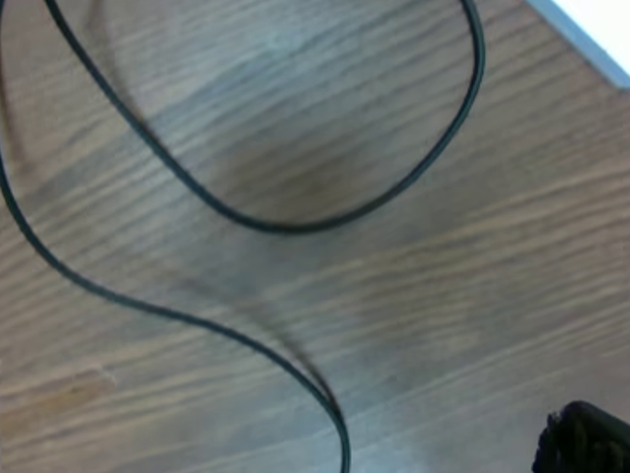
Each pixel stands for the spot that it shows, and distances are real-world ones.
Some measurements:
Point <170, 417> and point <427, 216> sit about 18.7 cm from each other.
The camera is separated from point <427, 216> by 31.6 cm.
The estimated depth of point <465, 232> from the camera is 31.8 cm.
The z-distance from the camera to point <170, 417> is 33.2 cm.
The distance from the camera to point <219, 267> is 31.7 cm.
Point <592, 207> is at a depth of 31.9 cm.
